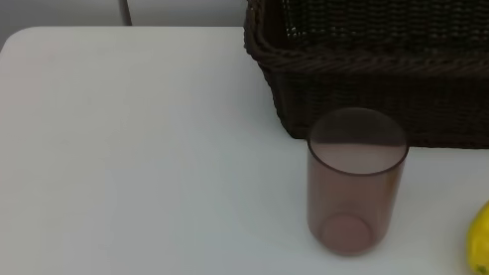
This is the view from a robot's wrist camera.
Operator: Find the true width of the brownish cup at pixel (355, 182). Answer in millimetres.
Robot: About 62 mm.
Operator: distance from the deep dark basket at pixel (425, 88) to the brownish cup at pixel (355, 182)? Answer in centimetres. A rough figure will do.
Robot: About 13 cm.
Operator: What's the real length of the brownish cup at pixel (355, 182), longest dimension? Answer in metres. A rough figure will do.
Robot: About 0.11 m.
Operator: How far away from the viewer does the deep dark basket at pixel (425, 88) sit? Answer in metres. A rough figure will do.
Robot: About 0.47 m.
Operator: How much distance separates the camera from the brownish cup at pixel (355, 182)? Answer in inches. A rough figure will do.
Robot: About 15 in.
